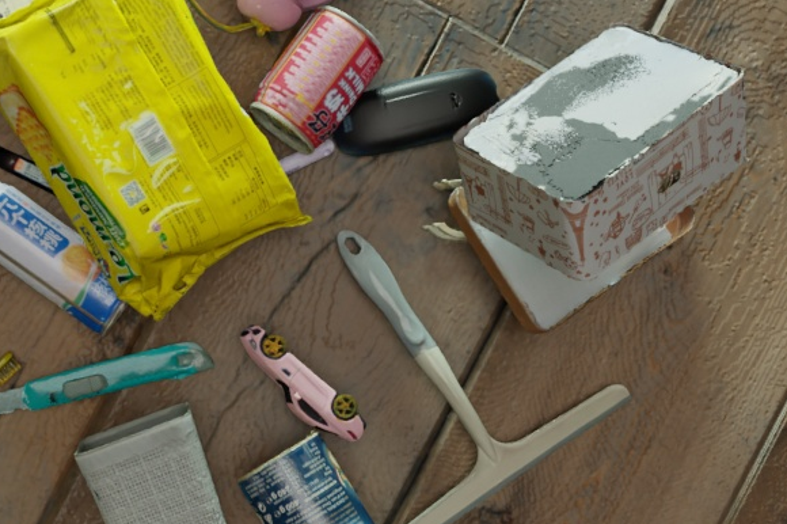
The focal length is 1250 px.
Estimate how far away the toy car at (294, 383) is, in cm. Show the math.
Edge pixels: (240, 335), (360, 438)
Actual size across the line of sight ≈ 12.3 cm
Size in pixels = √((360 - 240)² + (438 - 335)²) = 158 px
Distance from the camera = focal length · actual size / size in pixels = 1250 · 12.3 / 158 = 97.3 cm
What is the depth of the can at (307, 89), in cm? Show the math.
Edge pixels: (359, 22), (273, 136)
Actual size across the line of sight ≈ 10.8 cm
Size in pixels = √((359 - 273)² + (136 - 22)²) = 143 px
Distance from the camera = focal length · actual size / size in pixels = 1250 · 10.8 / 143 = 94.4 cm
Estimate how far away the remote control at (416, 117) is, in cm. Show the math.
Edge pixels: (332, 136), (499, 95)
Actual size across the line of sight ≈ 13.4 cm
Size in pixels = √((499 - 332)² + (136 - 95)²) = 172 px
Distance from the camera = focal length · actual size / size in pixels = 1250 · 13.4 / 172 = 97.4 cm
